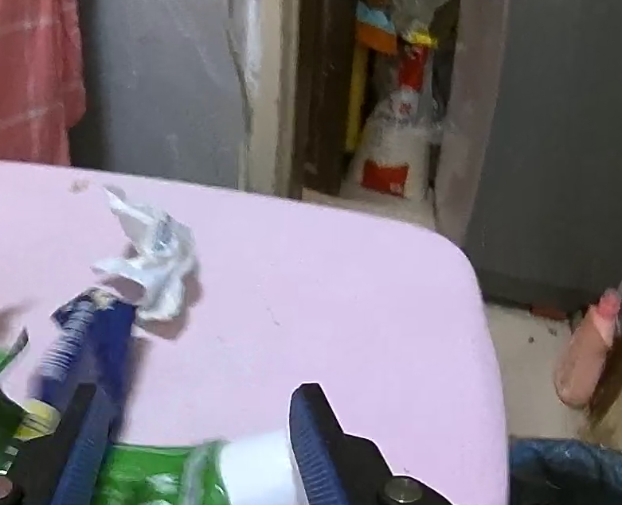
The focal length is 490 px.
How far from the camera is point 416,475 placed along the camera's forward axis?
16.4 centimetres

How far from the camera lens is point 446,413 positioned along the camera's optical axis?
19.3 cm

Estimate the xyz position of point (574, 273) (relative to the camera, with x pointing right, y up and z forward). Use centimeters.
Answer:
(60.8, -4.0, 100.0)

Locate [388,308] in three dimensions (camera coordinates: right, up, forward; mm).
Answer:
(41, -28, 254)

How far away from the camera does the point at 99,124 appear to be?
652 mm

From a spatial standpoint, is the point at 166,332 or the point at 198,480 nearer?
the point at 198,480

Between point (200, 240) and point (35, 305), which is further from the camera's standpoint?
point (200, 240)

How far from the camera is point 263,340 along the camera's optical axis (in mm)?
221

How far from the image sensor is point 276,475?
12.6cm

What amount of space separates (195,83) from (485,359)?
515 mm

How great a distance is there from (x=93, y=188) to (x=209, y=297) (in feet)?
0.526

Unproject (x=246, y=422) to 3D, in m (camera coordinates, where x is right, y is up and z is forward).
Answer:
(-0.023, -0.065, 0.179)

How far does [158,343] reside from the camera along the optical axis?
8.27 inches

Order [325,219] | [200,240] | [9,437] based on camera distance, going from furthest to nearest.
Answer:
1. [325,219]
2. [200,240]
3. [9,437]

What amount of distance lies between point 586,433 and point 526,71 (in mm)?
672

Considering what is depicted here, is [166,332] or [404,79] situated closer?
[166,332]

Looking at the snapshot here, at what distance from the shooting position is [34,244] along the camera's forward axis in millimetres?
266

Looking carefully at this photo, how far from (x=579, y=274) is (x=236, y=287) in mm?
994

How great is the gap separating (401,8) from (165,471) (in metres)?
1.752

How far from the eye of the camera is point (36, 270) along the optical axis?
0.801ft

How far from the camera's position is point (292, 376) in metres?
0.204

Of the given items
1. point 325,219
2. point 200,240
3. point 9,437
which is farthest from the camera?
point 325,219

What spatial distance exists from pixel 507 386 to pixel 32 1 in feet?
3.220
